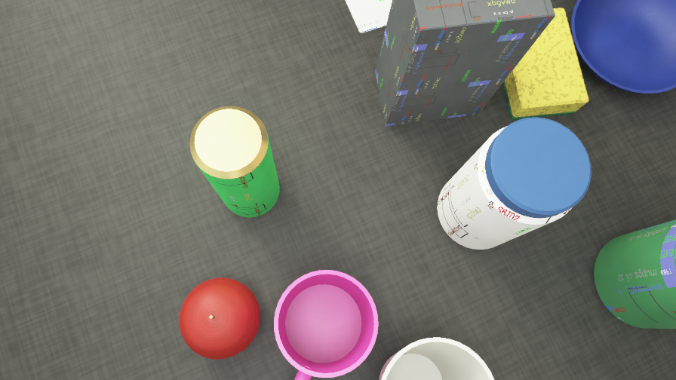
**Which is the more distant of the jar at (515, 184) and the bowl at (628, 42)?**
The bowl.

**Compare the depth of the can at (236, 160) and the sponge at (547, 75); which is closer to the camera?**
The can.

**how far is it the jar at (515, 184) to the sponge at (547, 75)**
20.2cm.

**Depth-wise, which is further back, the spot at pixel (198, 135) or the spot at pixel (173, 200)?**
The spot at pixel (173, 200).

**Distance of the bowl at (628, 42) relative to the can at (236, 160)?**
43.7cm.

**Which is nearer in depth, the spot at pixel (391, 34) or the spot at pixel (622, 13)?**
The spot at pixel (391, 34).

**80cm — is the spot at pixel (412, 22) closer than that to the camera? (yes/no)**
Yes.

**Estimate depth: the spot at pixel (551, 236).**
47.4cm.

